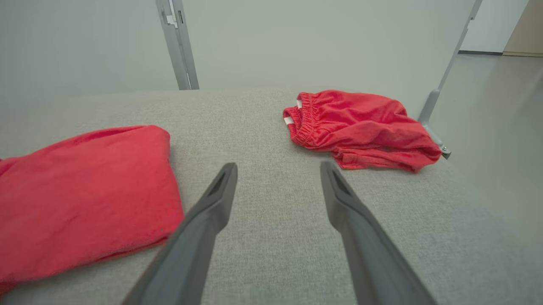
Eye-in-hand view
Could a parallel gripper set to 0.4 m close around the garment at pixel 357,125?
Yes.
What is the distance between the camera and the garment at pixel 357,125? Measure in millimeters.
Roughly 252 mm.
